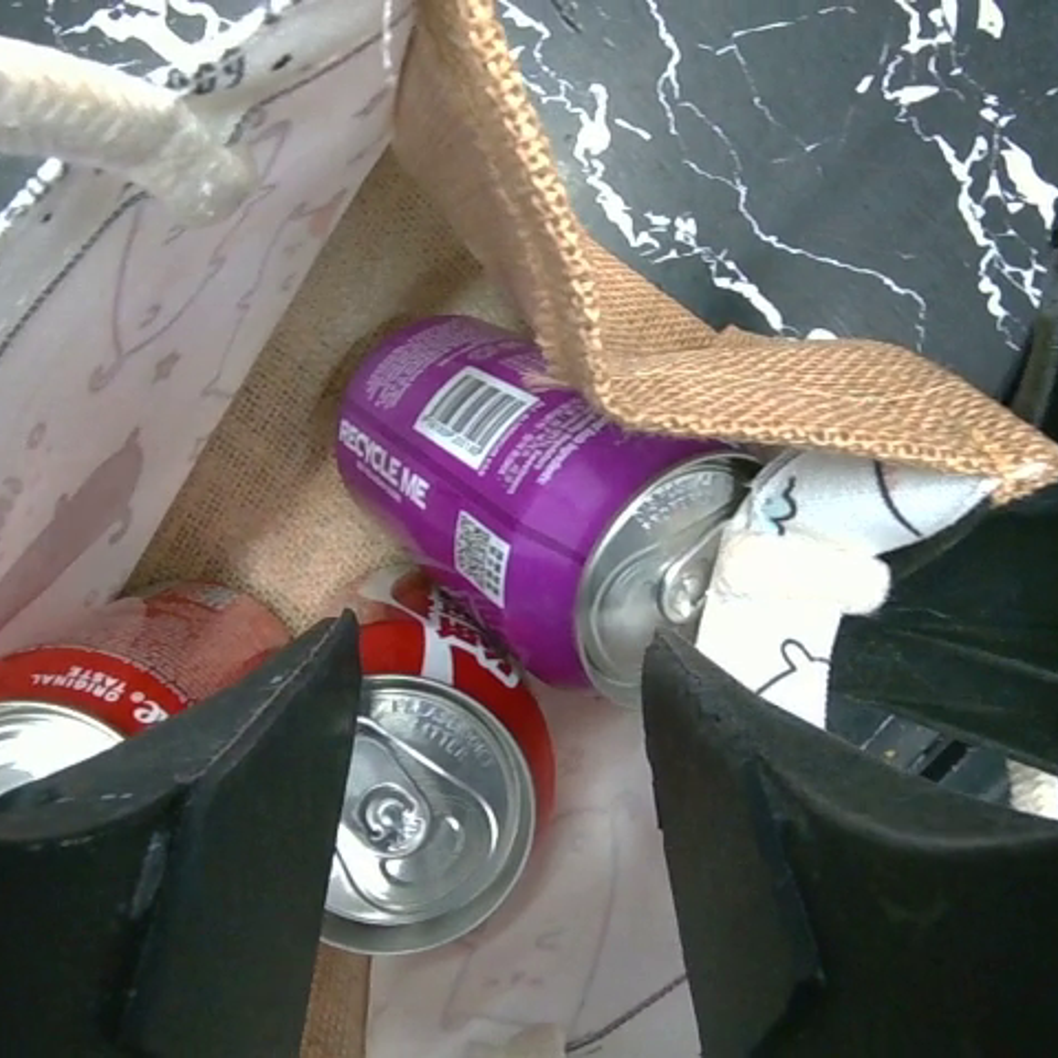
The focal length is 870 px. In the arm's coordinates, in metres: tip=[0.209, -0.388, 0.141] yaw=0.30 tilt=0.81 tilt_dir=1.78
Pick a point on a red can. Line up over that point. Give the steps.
Red can: at (424, 794)
Going straight down, the gripper lands at: (488, 623)
Offset right in the image ~ -0.013 m
Offset up in the image ~ -0.029 m
Image right, in the arm's axes = (cos(yaw), sin(yaw)) = (cos(0.30), sin(0.30)) = (0.955, 0.296)
Image up, in the arm's axes = (-sin(yaw), cos(yaw)) = (-0.296, 0.955)
Move = offset right * image right + offset up * image up = -0.013 * (0.955, 0.296) + (-0.029) * (-0.296, 0.955) = (-0.004, -0.032) m
New position = tip + move = (0.209, -0.388) + (-0.004, -0.032) = (0.205, -0.420) m
Distance to move = sqrt((-0.004)**2 + (-0.032)**2) = 0.032 m
Lined up before moving (within 0.02 m)? 0.032 >= 0.02, so no
